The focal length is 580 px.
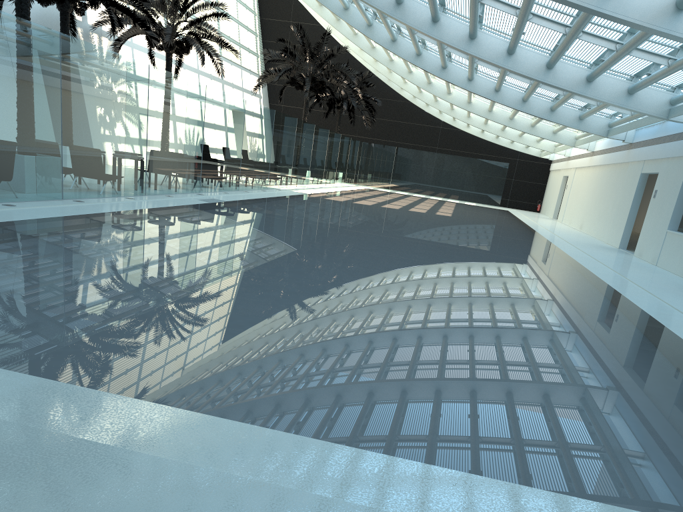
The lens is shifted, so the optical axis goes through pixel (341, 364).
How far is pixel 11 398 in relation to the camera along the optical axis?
297cm

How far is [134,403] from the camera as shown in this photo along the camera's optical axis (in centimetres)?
314

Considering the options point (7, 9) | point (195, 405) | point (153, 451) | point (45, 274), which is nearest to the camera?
point (153, 451)

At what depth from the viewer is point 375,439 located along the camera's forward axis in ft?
10.4

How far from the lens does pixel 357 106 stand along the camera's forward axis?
124 feet

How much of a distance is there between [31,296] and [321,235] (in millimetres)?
6966

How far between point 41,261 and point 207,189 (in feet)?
35.1

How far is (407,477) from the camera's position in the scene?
2.79 metres

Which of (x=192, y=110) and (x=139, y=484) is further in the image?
(x=192, y=110)

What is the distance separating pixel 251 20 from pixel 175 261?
1392 inches

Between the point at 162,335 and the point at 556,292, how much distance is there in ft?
21.0

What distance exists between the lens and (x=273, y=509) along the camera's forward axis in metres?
2.33

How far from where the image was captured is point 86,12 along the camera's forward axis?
20136mm

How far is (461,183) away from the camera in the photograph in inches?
1441

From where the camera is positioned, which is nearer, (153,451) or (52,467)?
(52,467)

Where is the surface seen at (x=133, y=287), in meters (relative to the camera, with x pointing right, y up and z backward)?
(-1.95, 0.72, -5.46)

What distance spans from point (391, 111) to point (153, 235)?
33.0 meters

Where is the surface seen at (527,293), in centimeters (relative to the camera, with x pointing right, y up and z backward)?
(266, 102, -829)

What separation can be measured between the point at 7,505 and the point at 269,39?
4160 centimetres

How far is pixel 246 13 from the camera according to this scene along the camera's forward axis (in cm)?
3497

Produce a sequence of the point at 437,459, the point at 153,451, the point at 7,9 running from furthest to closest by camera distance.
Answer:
the point at 7,9 → the point at 437,459 → the point at 153,451

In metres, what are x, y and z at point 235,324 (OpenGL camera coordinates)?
(-0.88, 0.33, -4.81)

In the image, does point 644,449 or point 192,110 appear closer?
point 644,449
